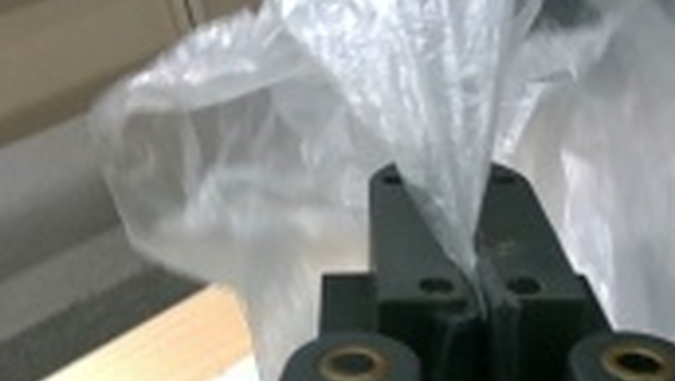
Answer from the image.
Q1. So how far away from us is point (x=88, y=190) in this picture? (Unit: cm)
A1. It's roughly 214.7 cm from the lens.

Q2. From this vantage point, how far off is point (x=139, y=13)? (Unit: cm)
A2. It's 164.1 cm away.

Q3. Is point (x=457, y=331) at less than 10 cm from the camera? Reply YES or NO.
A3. YES

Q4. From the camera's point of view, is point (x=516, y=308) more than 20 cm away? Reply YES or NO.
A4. NO

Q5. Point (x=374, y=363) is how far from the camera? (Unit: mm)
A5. Point (x=374, y=363) sits about 74 mm away.

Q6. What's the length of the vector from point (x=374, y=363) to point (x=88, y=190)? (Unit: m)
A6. Best guess: 2.163 m.

